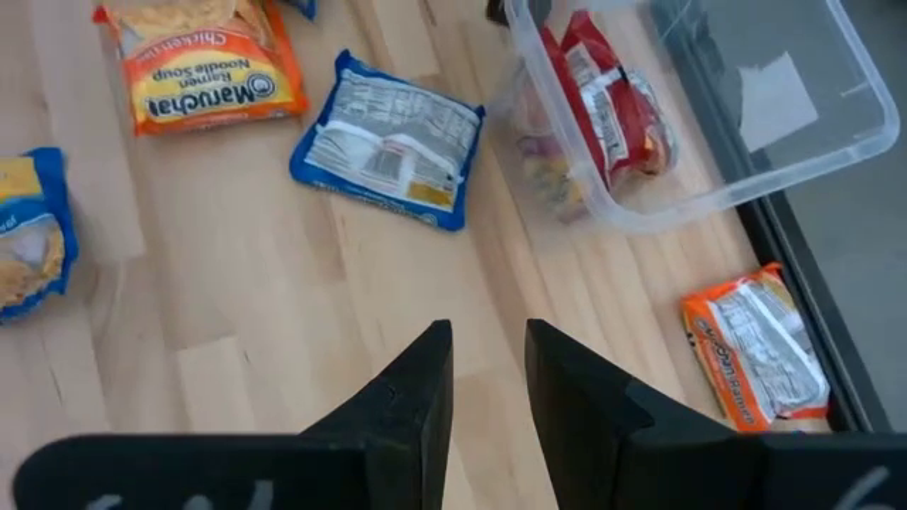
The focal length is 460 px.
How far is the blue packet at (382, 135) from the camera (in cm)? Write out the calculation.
Actual span ≈ 13.2 cm
Edge pixels: (319, 115), (471, 164)
Apparent span = √((471 − 319)² + (164 − 115)²) = 160 px
Depth = focal length × actual span / apparent span = 460 × 13.2 / 160 = 38.0 cm
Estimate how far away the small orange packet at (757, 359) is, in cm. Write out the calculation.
Actual span ≈ 11.9 cm
Edge pixels: (727, 283), (781, 417)
Apparent span = √((781 − 727)² + (417 − 283)²) = 144 px
Depth = focal length × actual span / apparent span = 460 × 11.9 / 144 = 38.0 cm
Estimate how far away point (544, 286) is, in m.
0.41
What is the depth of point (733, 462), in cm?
4.0
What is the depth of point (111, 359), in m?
0.33
